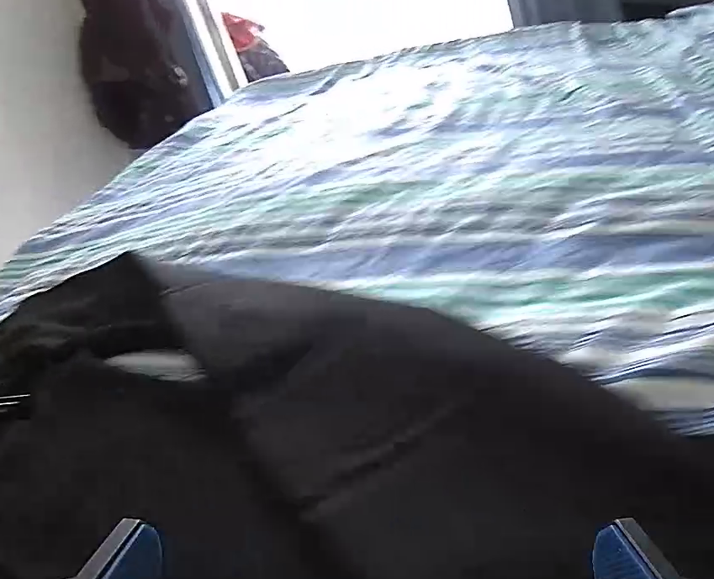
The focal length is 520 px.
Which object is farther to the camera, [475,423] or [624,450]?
[475,423]

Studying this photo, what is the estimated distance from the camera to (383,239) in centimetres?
47.8

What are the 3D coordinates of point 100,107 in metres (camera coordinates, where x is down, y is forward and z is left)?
(-1.038, 2.460, 1.372)

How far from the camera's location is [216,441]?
0.959 feet

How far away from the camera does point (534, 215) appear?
17.57 inches

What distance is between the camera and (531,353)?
10.62 inches

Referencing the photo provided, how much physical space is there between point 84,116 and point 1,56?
24.37 inches

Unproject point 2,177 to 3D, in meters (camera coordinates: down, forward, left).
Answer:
(-0.589, 1.963, 1.624)

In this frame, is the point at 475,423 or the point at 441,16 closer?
the point at 475,423

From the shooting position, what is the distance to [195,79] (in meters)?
2.705

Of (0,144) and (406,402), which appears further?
(0,144)

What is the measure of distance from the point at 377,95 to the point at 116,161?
205.9 centimetres

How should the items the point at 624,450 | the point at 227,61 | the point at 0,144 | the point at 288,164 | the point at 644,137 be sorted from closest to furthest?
the point at 624,450, the point at 644,137, the point at 288,164, the point at 0,144, the point at 227,61

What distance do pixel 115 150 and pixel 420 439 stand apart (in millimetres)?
2881

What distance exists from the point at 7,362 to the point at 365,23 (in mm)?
2783

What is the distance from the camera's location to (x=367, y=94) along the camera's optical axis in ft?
3.849

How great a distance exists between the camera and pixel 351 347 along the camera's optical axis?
30.5cm

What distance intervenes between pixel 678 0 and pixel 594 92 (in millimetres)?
1700

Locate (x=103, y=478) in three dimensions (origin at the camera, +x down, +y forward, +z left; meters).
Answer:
(0.117, 0.294, 0.167)

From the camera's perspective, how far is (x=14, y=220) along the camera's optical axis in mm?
2026

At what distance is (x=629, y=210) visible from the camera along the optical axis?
40.5 centimetres

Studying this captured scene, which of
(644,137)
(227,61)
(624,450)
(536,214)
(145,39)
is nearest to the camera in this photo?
(624,450)

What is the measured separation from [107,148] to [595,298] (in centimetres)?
283.5
